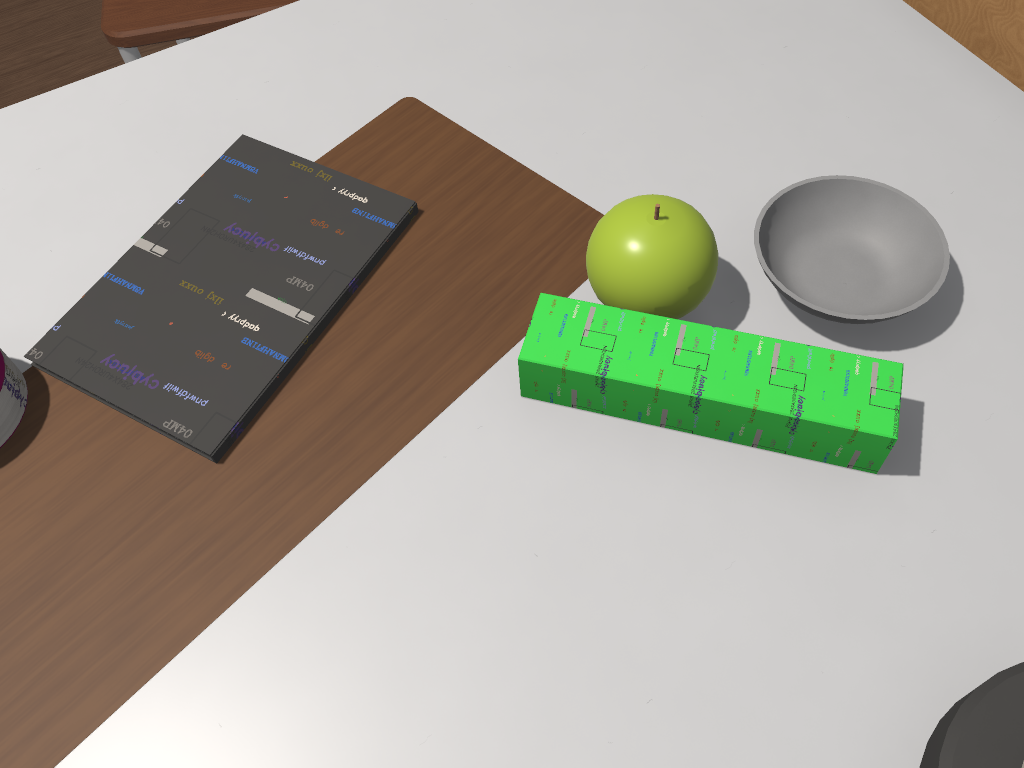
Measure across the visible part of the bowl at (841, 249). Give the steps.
Physical size ~ 10.9 cm
Edges: (755, 249), (948, 249)
Size in pixels = 948 - 755 = 193 px
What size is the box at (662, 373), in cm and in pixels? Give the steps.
Physical size ~ 19.6 cm
Edges: (522, 346), (898, 420)
Size in pixels = sqrt((898 - 522)**2 + (420 - 346)**2) = 383 px
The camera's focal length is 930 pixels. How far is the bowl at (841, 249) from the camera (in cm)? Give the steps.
Depth = focal length * physical size / size in pixels = 930 * 10.9 / 193 = 52.5 cm
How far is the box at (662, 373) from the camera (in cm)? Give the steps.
Depth = focal length * physical size / size in pixels = 930 * 19.6 / 383 = 47.6 cm
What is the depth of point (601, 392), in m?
0.50
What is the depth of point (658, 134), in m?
0.64
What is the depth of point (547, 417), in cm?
52.3
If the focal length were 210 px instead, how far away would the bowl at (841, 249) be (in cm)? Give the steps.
Depth = focal length * physical size / size in pixels = 210 * 10.9 / 193 = 11.9 cm
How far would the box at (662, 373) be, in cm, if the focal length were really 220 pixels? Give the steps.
Depth = focal length * physical size / size in pixels = 220 * 19.6 / 383 = 11.3 cm
